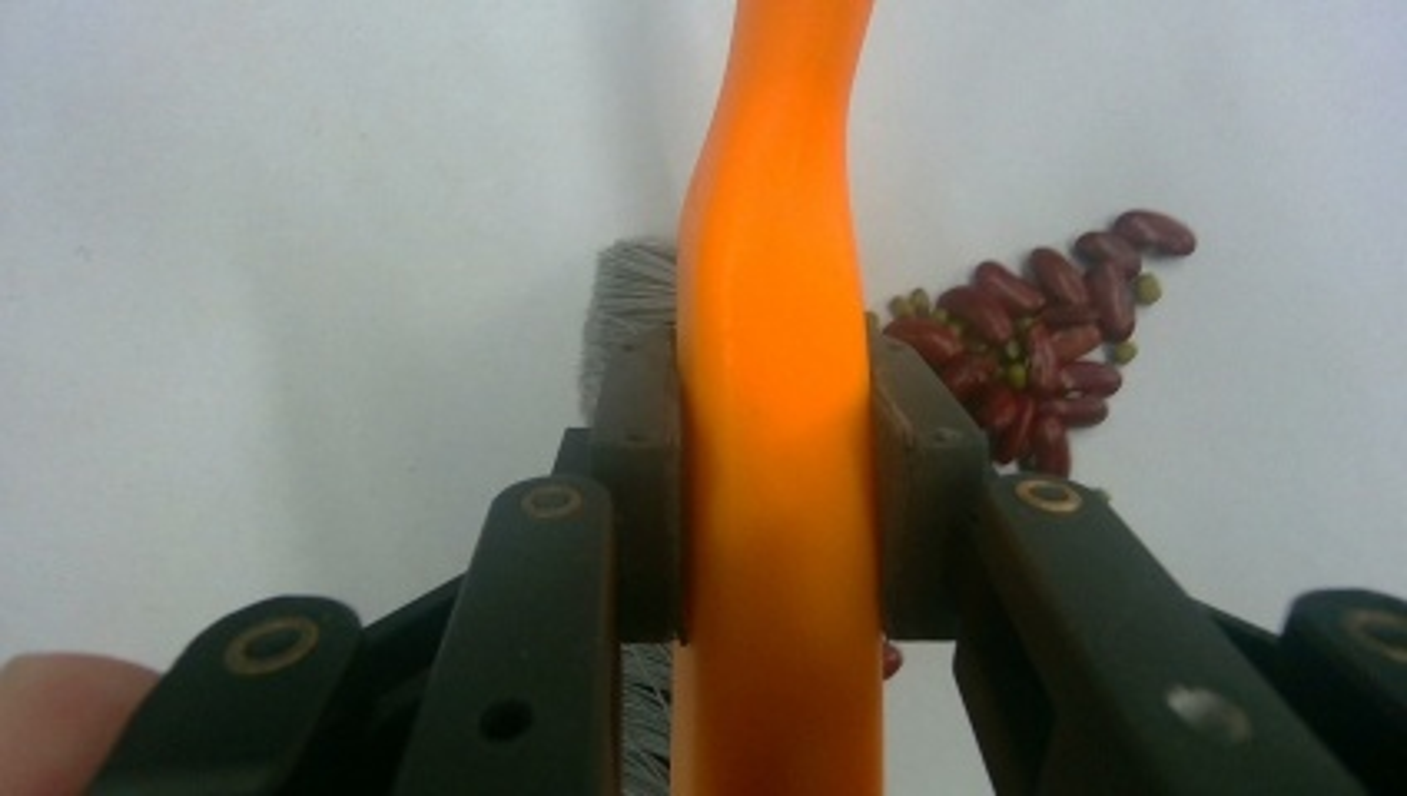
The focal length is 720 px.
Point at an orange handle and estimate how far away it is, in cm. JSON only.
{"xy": [778, 724], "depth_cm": 7.9}
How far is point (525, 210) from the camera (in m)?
0.152
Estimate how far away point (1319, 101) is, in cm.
16.0
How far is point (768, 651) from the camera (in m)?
0.079
